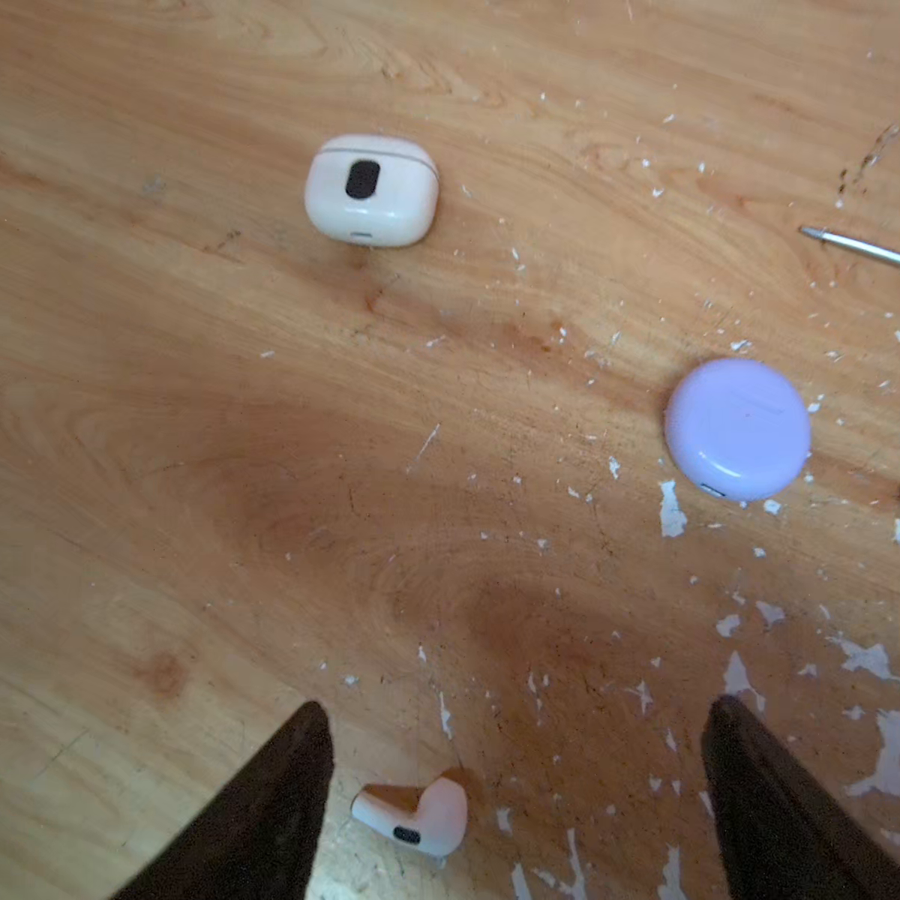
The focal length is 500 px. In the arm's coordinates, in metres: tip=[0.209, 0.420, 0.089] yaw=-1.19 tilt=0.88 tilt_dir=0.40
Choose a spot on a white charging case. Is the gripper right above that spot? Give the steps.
White charging case: at (370, 192)
Where the gripper would land: (522, 700)
Offset right in the image ≈ -0.059 m
Offset up in the image ≈ 0.173 m
Image right, in the arm's axes = (cos(yaw), sin(yaw)) = (cos(-1.19), sin(-1.19)) = (0.372, -0.928)
Image up, in the arm's axes = (-sin(yaw), cos(yaw)) = (0.928, 0.372)
Move = offset right × image right + offset up × image up = -0.059 × (0.372, -0.928) + 0.173 × (0.928, 0.372) = (0.139, 0.119) m
New position = tip + move = (0.209, 0.420) + (0.139, 0.119) = (0.348, 0.539) m
Length of the move = √(0.139² + 0.119²) = 0.183 m
Lined up (within 0.02 m)? 0.183 ≥ 0.02, so no
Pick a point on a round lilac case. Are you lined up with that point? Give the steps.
Round lilac case: at (736, 420)
Where the gripper would land: (522, 700)
Offset right in the image ≈ 0.075 m
Offset up in the image ≈ 0.082 m
Image right, in the arm's axes = (cos(yaw), sin(yaw)) = (cos(-1.19), sin(-1.19)) = (0.372, -0.928)
Image up, in the arm's axes = (-sin(yaw), cos(yaw)) = (0.928, 0.372)
Move = offset right × image right + offset up × image up = 0.075 × (0.372, -0.928) + 0.082 × (0.928, 0.372) = (0.104, -0.039) m
New position = tip + move = (0.209, 0.420) + (0.104, -0.039) = (0.313, 0.381) m
Length of the move = √(0.104² + (-0.039)²) = 0.111 m
Lined up (within 0.02 m)? 0.111 ≥ 0.02, so no
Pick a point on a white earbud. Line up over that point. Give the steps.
White earbud: at (426, 829)
Where the gripper would land: (522, 700)
Offset right in the image ≈ -0.029 m
Offset up in the image ≈ -0.032 m
Image right, in the arm's axes = (cos(yaw), sin(yaw)) = (cos(-1.19), sin(-1.19)) = (0.372, -0.928)
Image up, in the arm's axes = (-sin(yaw), cos(yaw)) = (0.928, 0.372)
Move = offset right × image right + offset up × image up = -0.029 × (0.372, -0.928) + (-0.032) × (0.928, 0.372) = (-0.040, 0.015) m
New position = tip + move = (0.209, 0.420) + (-0.040, 0.015) = (0.169, 0.435) m
Length of the move = √((-0.040)² + 0.015²) = 0.043 m
Already lined up (within 0.02 m)? 0.043 ≥ 0.02, so no
